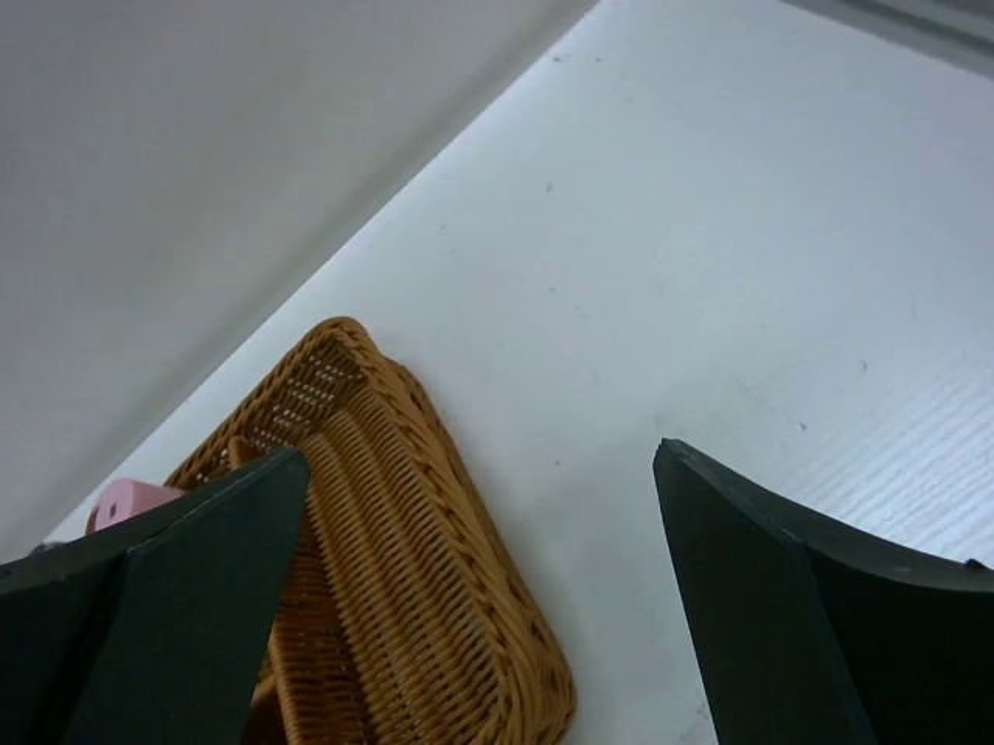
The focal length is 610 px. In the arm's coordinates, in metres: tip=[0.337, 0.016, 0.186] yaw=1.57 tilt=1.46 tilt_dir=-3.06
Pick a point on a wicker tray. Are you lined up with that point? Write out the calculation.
Wicker tray: pixel (412, 637)
Where the gripper would land if it went straight down: (709, 585)
Error right in the picture ≈ -0.161 m
Error up in the picture ≈ -0.006 m
Picture right, in the arm's axes = (cos(yaw), sin(yaw)) = (cos(1.57), sin(1.57)) = (0.001, 1.000)
Picture up, in the arm's axes = (-sin(yaw), cos(yaw)) = (-1.000, 0.001)
Move = error right × picture right + error up × picture up = -0.161 × (0.001, 1.000) + (-0.006) × (-1.000, 0.001) = (0.006, -0.161) m
New position = tip + move = (0.337, 0.016) + (0.006, -0.161) = (0.343, -0.145) m
Distance to move = √(0.006² + (-0.161)²) = 0.161 m
Lined up (within 0.02 m)? 0.161 ≥ 0.02, so no
